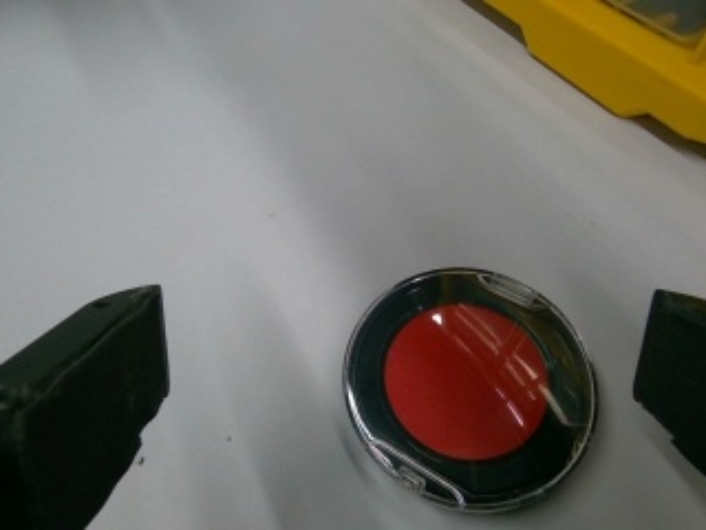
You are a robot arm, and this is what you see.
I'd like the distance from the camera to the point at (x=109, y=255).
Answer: about 0.159 meters
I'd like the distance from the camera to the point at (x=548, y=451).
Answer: about 0.110 meters
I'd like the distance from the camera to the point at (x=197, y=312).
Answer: about 0.144 meters
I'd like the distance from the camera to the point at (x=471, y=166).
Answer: about 0.169 meters
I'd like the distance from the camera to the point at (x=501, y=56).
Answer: about 0.202 meters
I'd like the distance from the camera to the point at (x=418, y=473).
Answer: about 0.110 meters
